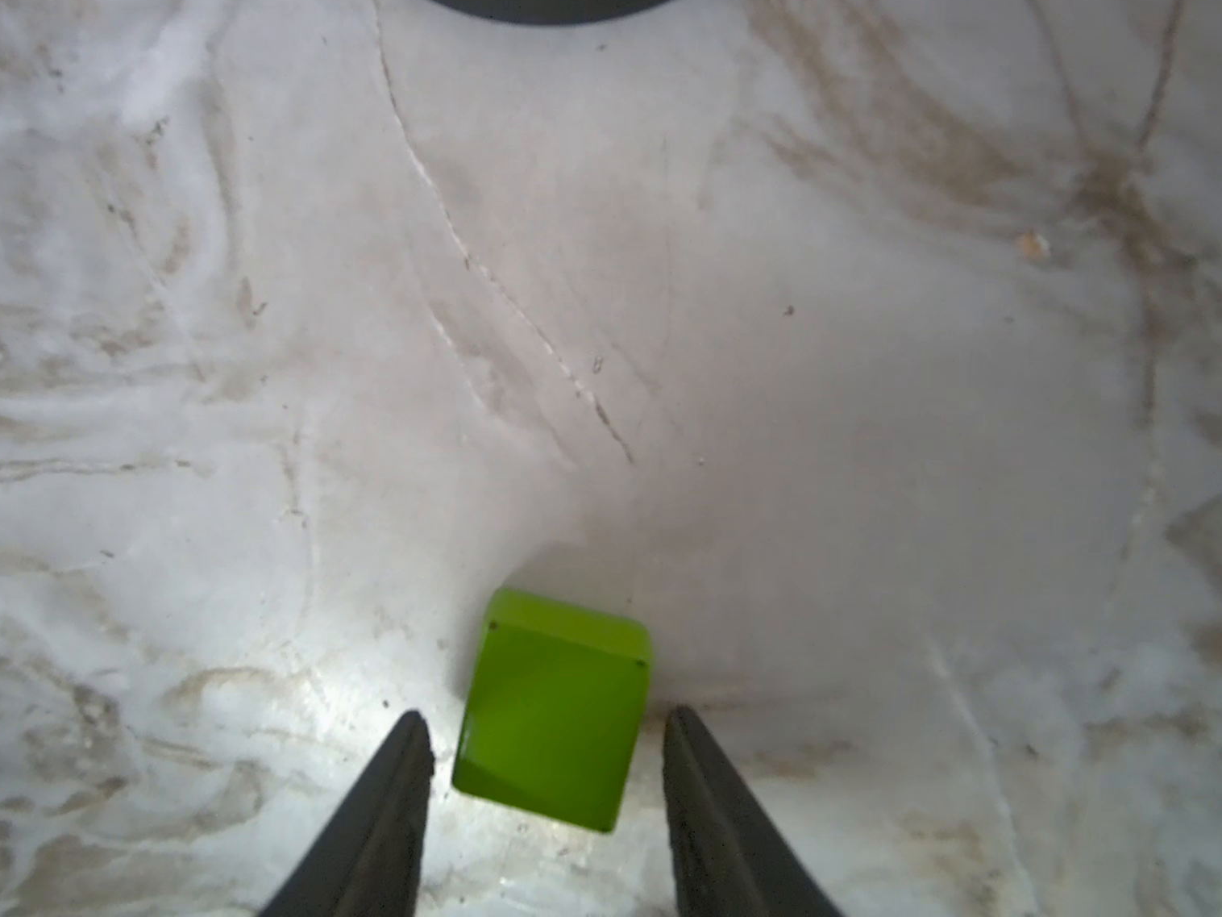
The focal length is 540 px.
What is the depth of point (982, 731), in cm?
10.0
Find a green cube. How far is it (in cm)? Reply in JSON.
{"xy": [562, 673], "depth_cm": 9.0}
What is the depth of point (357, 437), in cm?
10.7
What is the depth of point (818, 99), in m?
0.10
